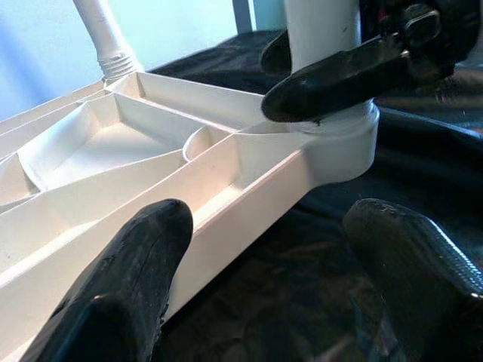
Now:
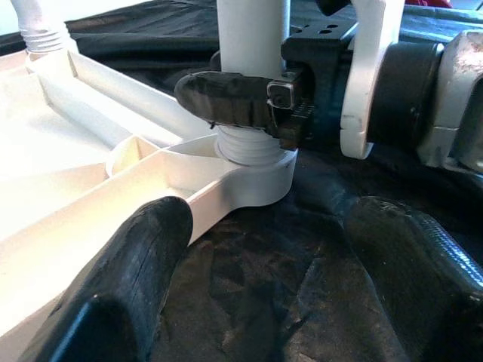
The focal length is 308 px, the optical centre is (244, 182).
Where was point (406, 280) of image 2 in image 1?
on the gripper
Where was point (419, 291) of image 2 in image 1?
on the gripper
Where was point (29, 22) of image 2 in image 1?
[105, 52]
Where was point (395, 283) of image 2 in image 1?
on the gripper
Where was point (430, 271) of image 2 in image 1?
on the gripper
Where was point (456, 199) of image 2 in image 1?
out of view
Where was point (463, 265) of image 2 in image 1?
on the gripper
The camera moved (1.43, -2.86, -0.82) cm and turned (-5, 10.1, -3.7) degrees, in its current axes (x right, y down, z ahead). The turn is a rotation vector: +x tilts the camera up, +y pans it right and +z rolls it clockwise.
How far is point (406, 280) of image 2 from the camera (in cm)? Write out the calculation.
In image 1: it moves with the camera, so can't triangulate
Depth: about 7.1 cm
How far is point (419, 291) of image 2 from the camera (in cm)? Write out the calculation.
In image 1: it moves with the camera, so can't triangulate
Depth: about 6.7 cm
